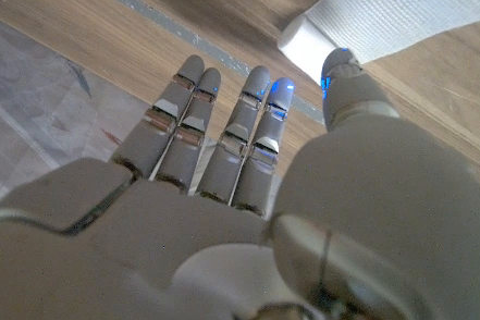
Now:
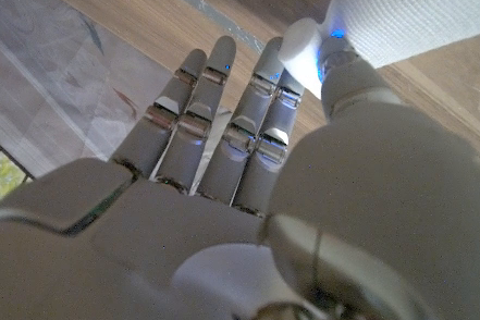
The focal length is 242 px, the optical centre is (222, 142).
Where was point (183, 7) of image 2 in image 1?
[177, 43]
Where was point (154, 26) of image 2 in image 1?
[145, 65]
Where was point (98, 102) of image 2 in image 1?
[86, 144]
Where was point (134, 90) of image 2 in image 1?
[122, 130]
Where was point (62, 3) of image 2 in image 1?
[50, 52]
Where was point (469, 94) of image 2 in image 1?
[441, 94]
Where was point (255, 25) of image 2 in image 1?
[246, 53]
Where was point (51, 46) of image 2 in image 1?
[38, 92]
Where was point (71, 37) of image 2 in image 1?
[58, 83]
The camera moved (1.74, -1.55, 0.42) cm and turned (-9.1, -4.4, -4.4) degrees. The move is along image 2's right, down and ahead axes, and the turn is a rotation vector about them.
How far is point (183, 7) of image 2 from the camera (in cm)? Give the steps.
Match in image 1: (177, 43)
Lens distortion: small, but non-square pixels can throw off triangulation
Estimated depth: about 21.6 cm
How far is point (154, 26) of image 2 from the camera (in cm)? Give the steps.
Match in image 1: (145, 65)
Lens distortion: small, but non-square pixels can throw off triangulation
Estimated depth: about 29.3 cm
